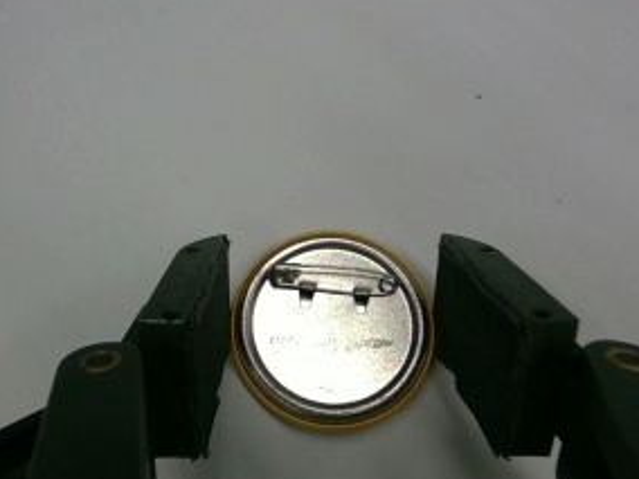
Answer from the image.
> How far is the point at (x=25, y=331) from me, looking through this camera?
about 10.5 centimeters
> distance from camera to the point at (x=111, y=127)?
about 13.1 centimeters
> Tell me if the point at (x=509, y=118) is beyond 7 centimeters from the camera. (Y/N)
Y
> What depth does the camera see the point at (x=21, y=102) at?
about 13.4 centimeters
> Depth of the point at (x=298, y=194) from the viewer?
about 12.3 centimeters
